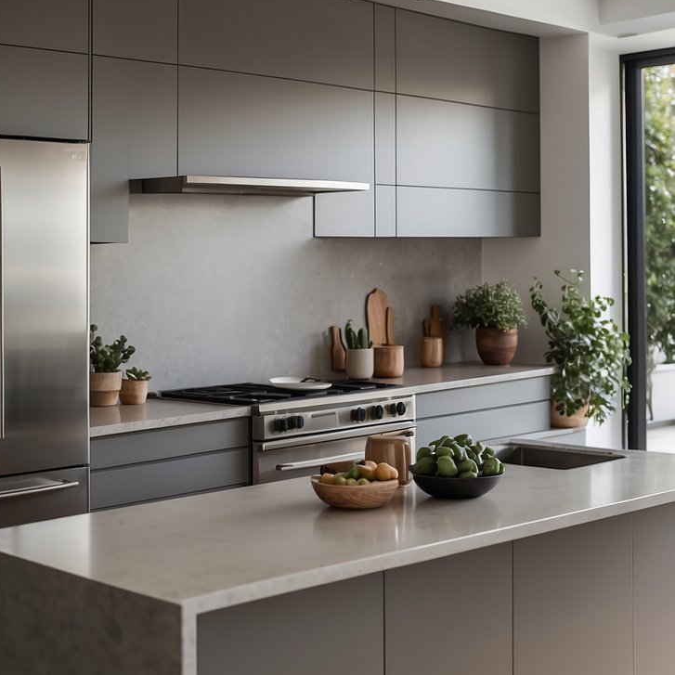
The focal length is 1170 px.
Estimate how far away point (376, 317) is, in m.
6.043
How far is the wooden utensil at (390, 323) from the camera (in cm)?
607.4
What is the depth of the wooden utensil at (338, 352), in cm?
580.9
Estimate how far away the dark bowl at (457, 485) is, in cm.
293.8
